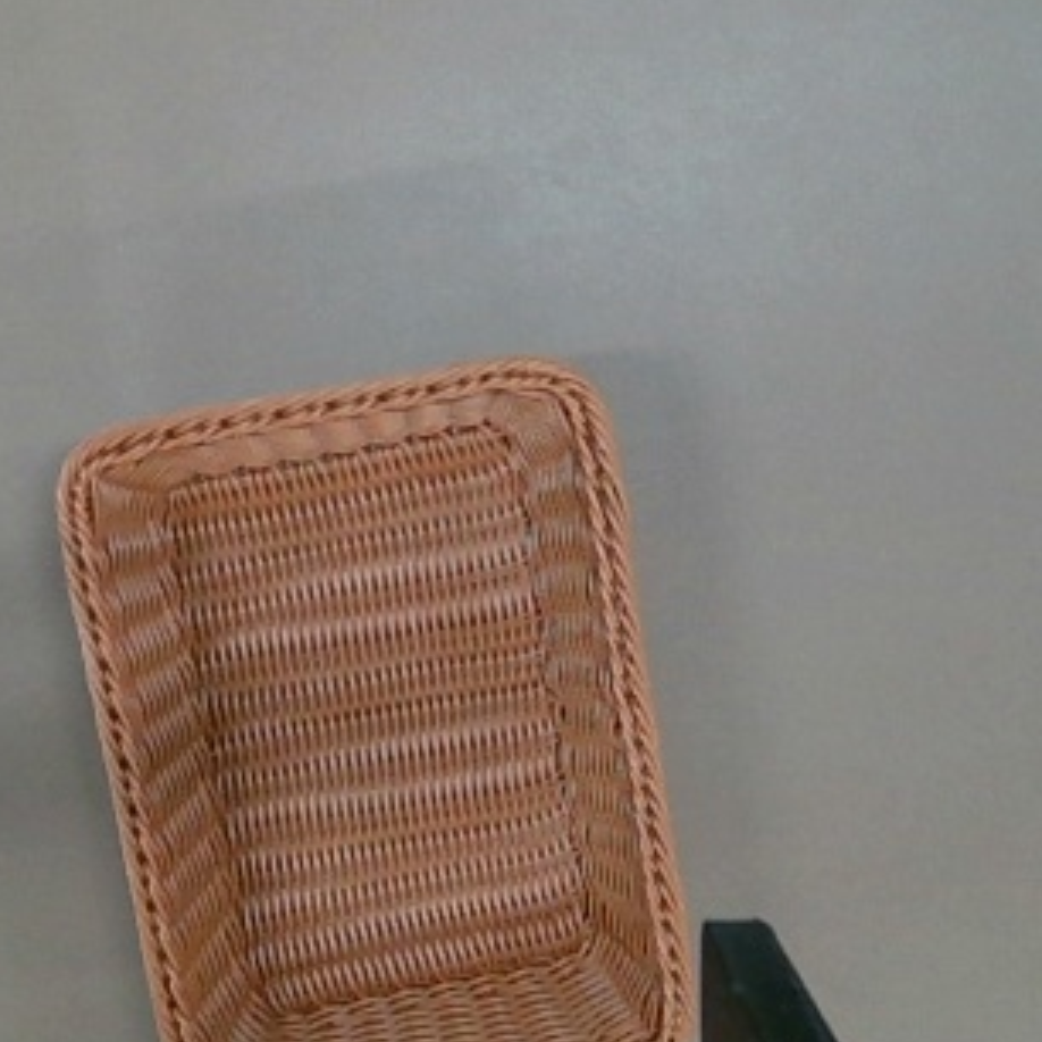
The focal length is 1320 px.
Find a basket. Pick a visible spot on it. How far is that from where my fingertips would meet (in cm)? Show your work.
Where the fingertips would meet: pixel (316, 948), depth ≈ 16.4 cm
Basket: pixel (352, 597), depth ≈ 63.8 cm
Ahead = object depth - fingertip depth = 63.8 - 16.4 = 47.4 cm
Right of the fingertips ≈ -1.4 cm
Down from the fingertips ≈ 0.3 cm
Distance = √(ahead² + right² + down²) = √(47.4² + (-1.4)² + 0.3²) = 47.4 cm
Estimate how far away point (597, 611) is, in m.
0.59
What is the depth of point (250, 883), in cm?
65.3
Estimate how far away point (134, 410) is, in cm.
63.5
